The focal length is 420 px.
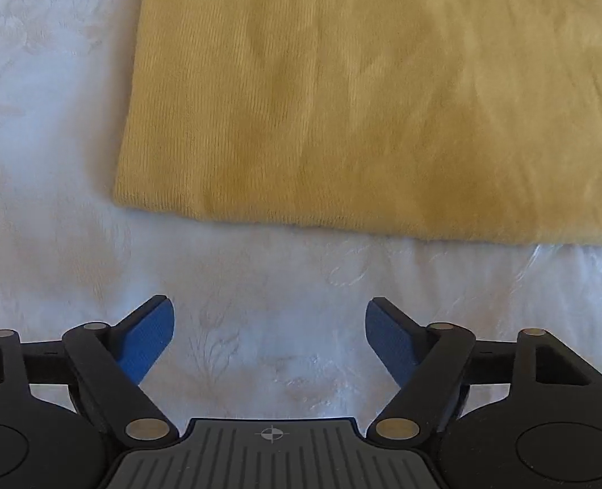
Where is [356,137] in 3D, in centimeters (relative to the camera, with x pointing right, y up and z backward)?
(2.8, 5.2, -20.5)

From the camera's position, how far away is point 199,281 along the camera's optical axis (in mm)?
177

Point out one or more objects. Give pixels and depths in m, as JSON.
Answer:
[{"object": "mustard-yellow knitted garment", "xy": [389, 84], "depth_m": 0.216}]

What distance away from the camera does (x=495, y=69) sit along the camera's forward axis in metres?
0.230

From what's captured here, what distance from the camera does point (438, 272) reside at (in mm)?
196

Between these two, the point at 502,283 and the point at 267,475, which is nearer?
the point at 267,475

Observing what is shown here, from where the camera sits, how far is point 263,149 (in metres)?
0.196

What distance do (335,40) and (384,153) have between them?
2.80 inches

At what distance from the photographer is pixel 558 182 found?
220 millimetres

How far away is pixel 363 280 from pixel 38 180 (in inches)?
6.30

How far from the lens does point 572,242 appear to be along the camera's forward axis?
21.1 centimetres

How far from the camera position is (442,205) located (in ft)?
0.667

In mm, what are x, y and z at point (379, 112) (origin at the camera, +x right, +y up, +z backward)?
(42, 68, -211)

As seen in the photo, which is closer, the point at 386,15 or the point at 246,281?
the point at 246,281

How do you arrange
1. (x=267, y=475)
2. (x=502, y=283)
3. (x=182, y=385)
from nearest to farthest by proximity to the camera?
(x=267, y=475)
(x=182, y=385)
(x=502, y=283)

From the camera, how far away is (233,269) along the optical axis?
18.1cm

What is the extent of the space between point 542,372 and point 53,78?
242 mm

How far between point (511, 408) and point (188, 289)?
0.458 ft
